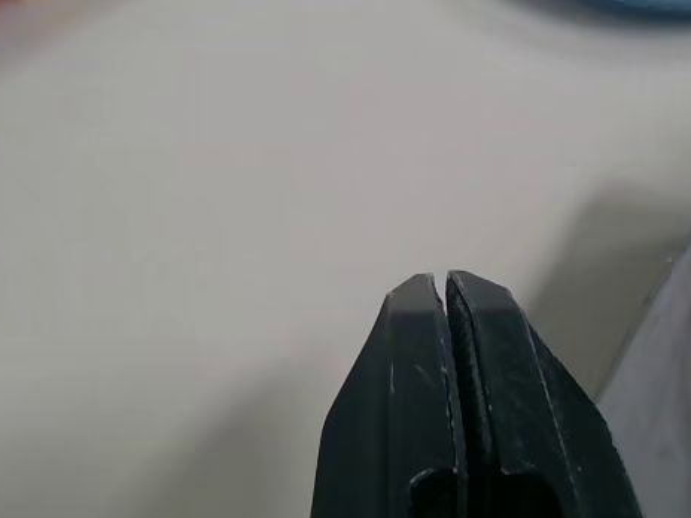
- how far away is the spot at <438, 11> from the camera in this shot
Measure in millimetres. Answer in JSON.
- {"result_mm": 266}
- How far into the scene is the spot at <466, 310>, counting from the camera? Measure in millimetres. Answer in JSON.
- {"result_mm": 79}
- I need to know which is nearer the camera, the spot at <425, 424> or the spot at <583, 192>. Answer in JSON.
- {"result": "spot at <425, 424>"}
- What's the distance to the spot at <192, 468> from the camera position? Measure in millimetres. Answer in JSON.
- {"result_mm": 146}
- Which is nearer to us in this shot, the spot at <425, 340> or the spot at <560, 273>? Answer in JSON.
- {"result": "spot at <425, 340>"}
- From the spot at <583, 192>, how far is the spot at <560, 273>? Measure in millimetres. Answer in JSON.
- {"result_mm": 34}
